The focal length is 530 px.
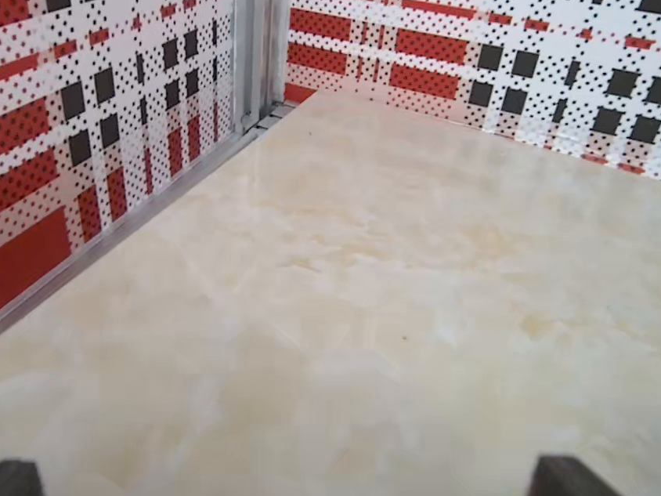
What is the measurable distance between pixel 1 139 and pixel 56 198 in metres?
0.064

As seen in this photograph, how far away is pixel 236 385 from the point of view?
0.858 feet

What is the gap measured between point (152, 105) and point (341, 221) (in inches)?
7.51

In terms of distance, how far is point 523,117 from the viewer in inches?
20.08

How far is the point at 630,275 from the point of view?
36.8 centimetres

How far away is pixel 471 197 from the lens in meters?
0.423

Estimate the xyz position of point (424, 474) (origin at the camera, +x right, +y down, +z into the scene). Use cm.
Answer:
(3.9, 8.9, 24.1)

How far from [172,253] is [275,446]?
14.0cm

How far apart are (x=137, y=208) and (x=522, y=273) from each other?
0.309 metres

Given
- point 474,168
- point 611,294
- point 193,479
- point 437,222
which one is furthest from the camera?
point 474,168

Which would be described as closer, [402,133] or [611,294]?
[611,294]

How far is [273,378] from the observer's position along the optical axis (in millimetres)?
267

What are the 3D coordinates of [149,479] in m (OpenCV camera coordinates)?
(-0.075, 0.088, 0.221)

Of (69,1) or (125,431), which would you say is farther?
(69,1)

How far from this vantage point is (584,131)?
19.69 inches

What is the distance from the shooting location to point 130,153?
42.0 cm

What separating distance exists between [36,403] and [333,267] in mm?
176

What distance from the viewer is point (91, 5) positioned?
333 millimetres

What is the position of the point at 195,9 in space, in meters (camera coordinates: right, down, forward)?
(-0.120, -0.198, 0.438)

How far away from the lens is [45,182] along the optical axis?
0.346 meters

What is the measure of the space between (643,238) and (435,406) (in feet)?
0.772

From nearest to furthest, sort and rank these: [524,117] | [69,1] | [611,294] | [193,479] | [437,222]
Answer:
1. [193,479]
2. [69,1]
3. [611,294]
4. [437,222]
5. [524,117]

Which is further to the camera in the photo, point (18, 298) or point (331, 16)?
point (331, 16)
